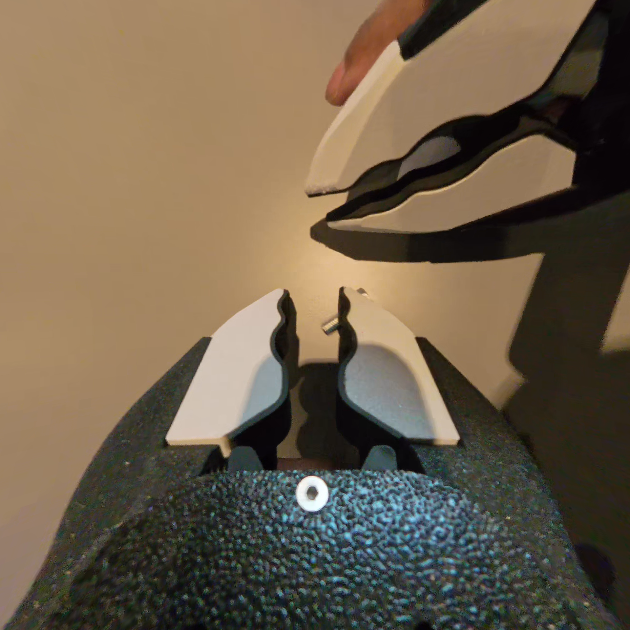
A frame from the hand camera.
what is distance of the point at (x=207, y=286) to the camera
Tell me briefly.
Estimated at 6.2 in.
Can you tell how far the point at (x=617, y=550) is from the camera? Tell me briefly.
Roughly 5.2 in from the viewpoint.
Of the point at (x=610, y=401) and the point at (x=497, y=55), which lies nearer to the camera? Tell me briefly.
The point at (x=497, y=55), by the look of it.
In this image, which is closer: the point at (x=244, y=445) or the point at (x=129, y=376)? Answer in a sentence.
The point at (x=244, y=445) is nearer.
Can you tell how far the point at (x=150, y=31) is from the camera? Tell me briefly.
Maybe 6.6 in.
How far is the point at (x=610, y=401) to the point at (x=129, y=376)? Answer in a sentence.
They're about 10.4 in apart.
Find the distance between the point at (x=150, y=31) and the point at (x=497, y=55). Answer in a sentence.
I get 8.5 in.
